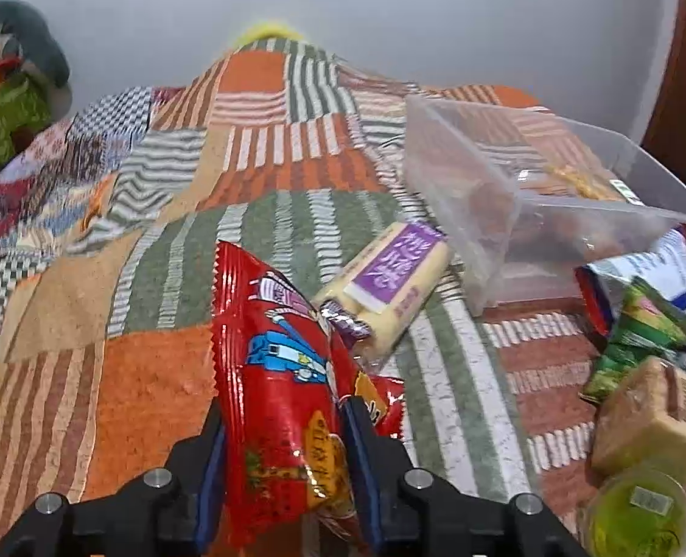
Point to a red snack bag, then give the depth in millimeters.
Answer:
(284, 383), 95 millimeters

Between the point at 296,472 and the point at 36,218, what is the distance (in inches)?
27.69

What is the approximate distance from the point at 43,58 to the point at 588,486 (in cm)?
175.2

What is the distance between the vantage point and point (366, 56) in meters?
1.338

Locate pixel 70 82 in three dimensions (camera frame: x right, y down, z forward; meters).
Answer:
(-1.081, -0.868, 1.096)

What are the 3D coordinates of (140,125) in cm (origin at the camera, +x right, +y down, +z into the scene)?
(-45.8, -37.3, 73.4)

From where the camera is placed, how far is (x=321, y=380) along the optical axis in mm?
104

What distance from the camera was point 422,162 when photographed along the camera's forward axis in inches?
10.28

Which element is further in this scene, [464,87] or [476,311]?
[464,87]

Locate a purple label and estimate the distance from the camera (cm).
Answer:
(388, 291), 18.8 cm

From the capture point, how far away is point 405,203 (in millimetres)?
280

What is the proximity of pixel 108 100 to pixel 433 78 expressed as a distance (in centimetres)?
127.7

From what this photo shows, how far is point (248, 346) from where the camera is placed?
0.317ft

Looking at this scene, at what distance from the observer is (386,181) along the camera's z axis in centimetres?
32.8

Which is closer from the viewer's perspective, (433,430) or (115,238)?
(433,430)

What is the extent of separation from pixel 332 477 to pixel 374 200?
0.224m

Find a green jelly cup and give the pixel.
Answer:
(637, 523)

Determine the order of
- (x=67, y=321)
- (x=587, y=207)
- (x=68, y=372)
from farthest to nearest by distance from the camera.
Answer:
(x=67, y=321) > (x=68, y=372) > (x=587, y=207)

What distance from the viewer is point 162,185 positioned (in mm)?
394

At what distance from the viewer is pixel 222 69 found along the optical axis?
1.938 feet
